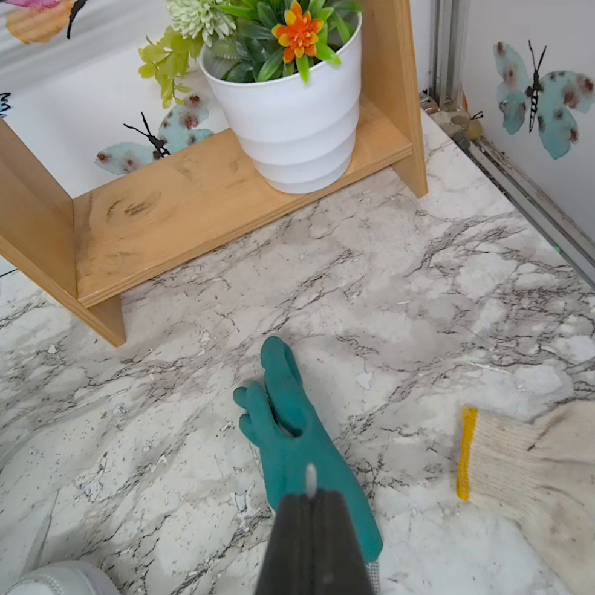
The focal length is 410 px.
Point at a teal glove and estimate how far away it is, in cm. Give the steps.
Pixel: (283, 429)
Endpoints: (264, 478), (333, 443)
Size in the image = sqrt((333 - 264)^2 + (478 - 443)^2) = 77 px
Real size ≈ 5.4 cm
Distance = focal length * real size / size in the image = 410 * 5.4 / 77 = 28.8 cm
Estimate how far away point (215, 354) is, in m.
0.399
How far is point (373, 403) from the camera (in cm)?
34.1
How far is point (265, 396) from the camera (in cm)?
31.7
